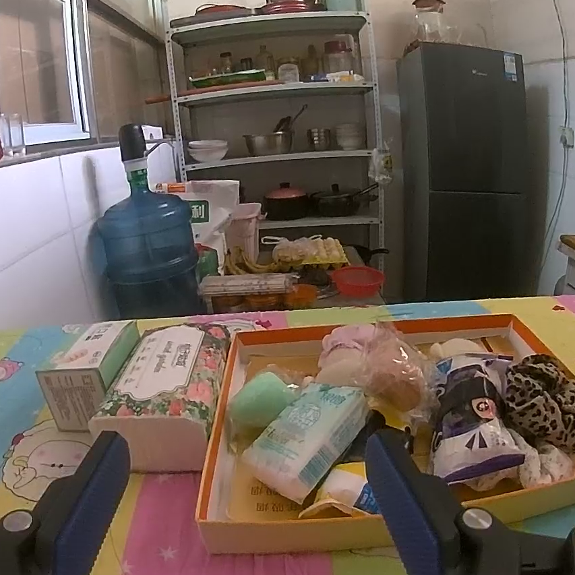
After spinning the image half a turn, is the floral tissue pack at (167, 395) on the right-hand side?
yes
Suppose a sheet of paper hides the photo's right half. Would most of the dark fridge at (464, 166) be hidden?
yes
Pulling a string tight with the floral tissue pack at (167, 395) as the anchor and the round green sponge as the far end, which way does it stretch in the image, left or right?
right
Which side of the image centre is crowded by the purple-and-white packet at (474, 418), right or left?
right
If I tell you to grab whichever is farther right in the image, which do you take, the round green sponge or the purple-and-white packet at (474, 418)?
the purple-and-white packet
